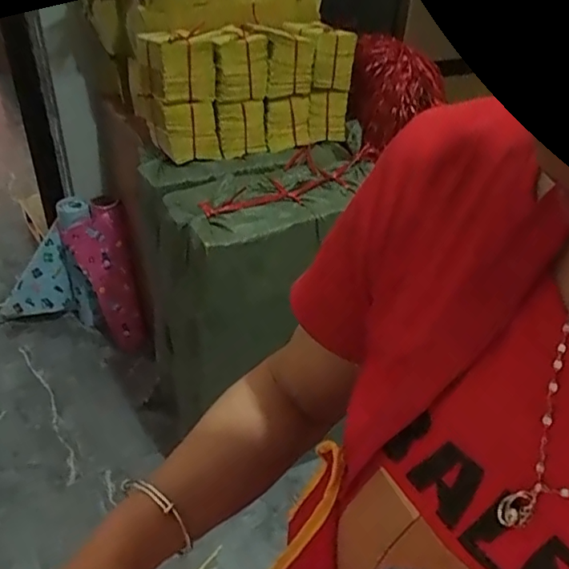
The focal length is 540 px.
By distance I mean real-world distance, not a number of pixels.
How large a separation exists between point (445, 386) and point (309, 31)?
1.330 m

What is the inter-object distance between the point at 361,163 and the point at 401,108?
33.5 cm

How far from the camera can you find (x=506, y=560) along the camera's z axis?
0.184m

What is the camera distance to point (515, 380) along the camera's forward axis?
0.626ft

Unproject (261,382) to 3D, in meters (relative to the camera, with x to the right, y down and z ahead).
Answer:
(-0.017, 0.073, 0.403)

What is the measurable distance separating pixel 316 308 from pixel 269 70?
43.45 inches

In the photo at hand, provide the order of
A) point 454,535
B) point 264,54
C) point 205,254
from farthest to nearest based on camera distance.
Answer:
point 264,54 > point 205,254 > point 454,535

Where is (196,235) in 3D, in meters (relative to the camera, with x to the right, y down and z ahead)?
(-0.163, -0.091, 1.004)

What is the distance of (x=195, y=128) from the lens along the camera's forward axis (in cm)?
125.8

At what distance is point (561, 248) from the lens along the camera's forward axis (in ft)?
0.619

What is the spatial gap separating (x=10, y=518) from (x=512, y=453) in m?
1.575

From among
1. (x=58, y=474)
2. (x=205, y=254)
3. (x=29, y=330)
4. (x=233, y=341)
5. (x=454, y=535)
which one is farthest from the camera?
(x=29, y=330)

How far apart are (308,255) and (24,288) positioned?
1347 millimetres

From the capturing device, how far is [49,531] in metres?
1.453

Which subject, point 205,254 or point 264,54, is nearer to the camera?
point 205,254

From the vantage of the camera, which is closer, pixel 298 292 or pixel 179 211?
pixel 298 292

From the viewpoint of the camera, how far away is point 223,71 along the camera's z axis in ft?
4.102

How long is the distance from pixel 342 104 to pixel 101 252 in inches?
38.27

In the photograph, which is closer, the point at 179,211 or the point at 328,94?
the point at 179,211

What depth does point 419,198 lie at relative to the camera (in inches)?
9.79

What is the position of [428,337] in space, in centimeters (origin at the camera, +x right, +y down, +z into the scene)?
(6.1, 2.2, 22.8)

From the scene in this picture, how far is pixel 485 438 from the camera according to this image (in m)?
0.196

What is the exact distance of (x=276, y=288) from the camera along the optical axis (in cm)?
114.2
